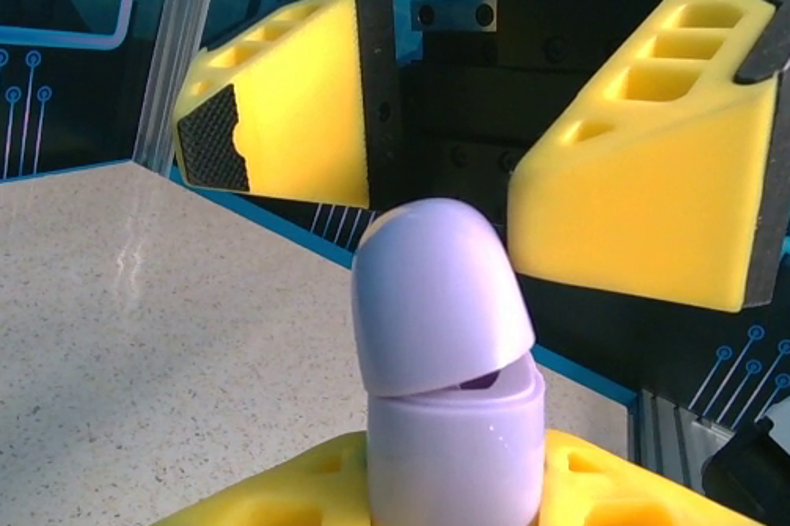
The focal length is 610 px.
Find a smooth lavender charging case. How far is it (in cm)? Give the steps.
Location: (446, 405)
Edges: (368, 407), (545, 391)
Size in the image = √((545 − 368)² + (407 − 391)²) = 178 px
Real size ≈ 1.9 cm
Depth = focal length × real size ÷ size in the image = 610 × 1.9 ÷ 178 = 6.5 cm
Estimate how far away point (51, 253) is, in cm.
55.9
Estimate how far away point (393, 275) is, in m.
0.066
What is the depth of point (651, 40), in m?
0.097
